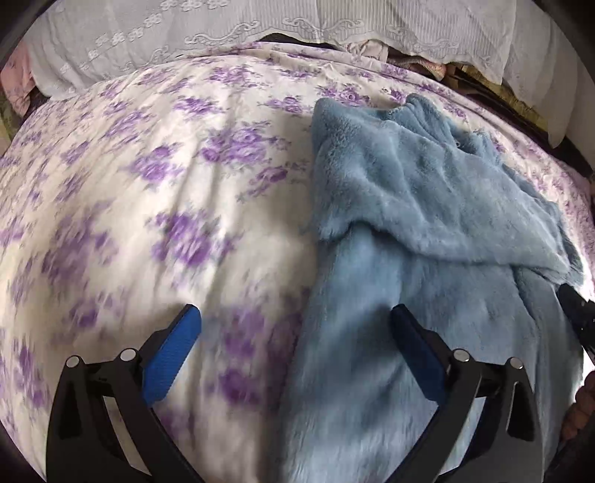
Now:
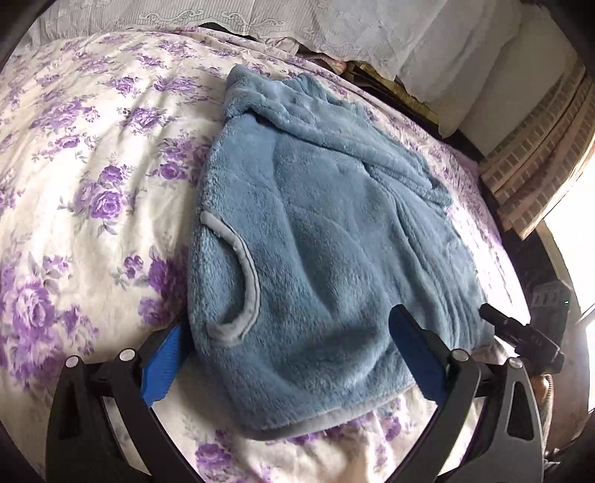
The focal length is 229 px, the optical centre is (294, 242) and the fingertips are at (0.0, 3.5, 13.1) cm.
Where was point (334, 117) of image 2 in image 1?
[479, 190]
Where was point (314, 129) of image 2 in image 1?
[462, 242]
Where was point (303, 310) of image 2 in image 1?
out of view
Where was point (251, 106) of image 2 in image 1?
[366, 221]
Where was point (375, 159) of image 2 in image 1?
[527, 262]
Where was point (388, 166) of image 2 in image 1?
[538, 265]
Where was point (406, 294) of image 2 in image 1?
out of view
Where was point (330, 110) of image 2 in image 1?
[470, 171]
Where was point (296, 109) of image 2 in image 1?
[430, 187]
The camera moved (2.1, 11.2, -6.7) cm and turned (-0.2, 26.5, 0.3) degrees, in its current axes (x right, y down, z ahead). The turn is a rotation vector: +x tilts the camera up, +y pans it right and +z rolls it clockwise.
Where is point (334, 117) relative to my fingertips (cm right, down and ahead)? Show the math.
Same point in image 1: (479, 190)
Lens distortion: too large to triangulate
Estimated depth ≈ 25.3 cm
Right of the camera ≈ 5.0 cm
Down from the camera ≈ -15.6 cm
From the fingertips = (right, down, depth) − fingertips = (5.0, -15.6, 25.3) − (0.0, 3.5, 13.1) = (5.0, -19.1, 12.2) cm
Between the fingers? no
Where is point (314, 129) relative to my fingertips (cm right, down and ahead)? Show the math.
Same point in image 1: (462, 242)
Lens distortion: too large to triangulate
Estimated depth ≈ 20.9 cm
Right of the camera ≈ 2.0 cm
Down from the camera ≈ -11.3 cm
From the fingertips = (right, down, depth) − fingertips = (2.0, -11.3, 20.9) − (0.0, 3.5, 13.1) = (2.0, -14.8, 7.8) cm
Between the fingers? no
